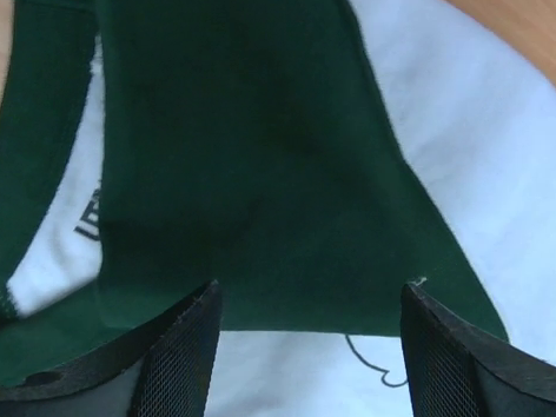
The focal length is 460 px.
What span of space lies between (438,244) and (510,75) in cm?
7.1

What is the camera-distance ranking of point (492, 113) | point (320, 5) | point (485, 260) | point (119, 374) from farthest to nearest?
point (485, 260) > point (492, 113) > point (320, 5) > point (119, 374)

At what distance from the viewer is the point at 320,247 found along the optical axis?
18.3 cm

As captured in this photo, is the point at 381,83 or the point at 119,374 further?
the point at 381,83

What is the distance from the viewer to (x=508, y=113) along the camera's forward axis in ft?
0.559

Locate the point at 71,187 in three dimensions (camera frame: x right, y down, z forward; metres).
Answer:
(-0.073, -0.007, 0.169)

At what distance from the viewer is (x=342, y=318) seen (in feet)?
0.624

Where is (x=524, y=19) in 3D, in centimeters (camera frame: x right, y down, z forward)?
(10.0, -7.7, 18.2)

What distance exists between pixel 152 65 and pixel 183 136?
0.025 meters

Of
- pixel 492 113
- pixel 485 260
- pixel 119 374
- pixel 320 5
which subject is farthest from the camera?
pixel 485 260

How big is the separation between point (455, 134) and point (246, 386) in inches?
5.79

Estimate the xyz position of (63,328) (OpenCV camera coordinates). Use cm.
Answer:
(-8.4, 4.7, 18.3)

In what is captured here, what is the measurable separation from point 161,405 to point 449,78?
0.467ft

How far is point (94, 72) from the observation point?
0.513 feet

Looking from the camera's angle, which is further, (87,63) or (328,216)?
(328,216)

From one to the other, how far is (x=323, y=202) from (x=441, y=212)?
0.050 m

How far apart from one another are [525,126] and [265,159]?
102mm

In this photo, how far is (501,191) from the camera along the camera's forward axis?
0.603 feet

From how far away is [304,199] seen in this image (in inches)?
7.01

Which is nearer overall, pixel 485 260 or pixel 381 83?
pixel 381 83

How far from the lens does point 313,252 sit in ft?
0.600

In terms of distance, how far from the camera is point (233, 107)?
16.5 cm

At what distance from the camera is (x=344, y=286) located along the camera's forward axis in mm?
188
